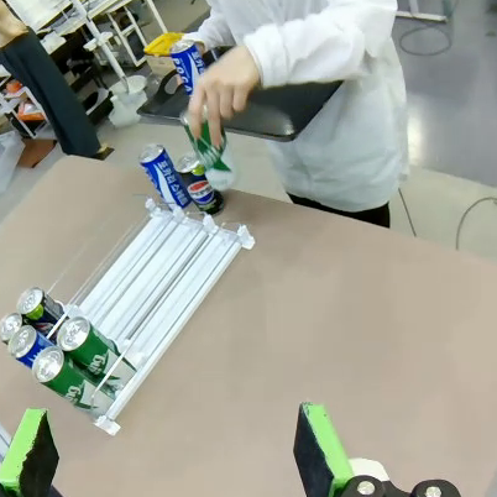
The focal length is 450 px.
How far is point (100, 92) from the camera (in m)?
3.223
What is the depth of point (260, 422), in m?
0.551
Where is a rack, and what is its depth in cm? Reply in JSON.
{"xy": [141, 293], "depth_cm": 75.9}
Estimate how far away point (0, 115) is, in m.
3.688
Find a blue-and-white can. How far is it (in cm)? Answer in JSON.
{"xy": [155, 158], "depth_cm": 76.8}
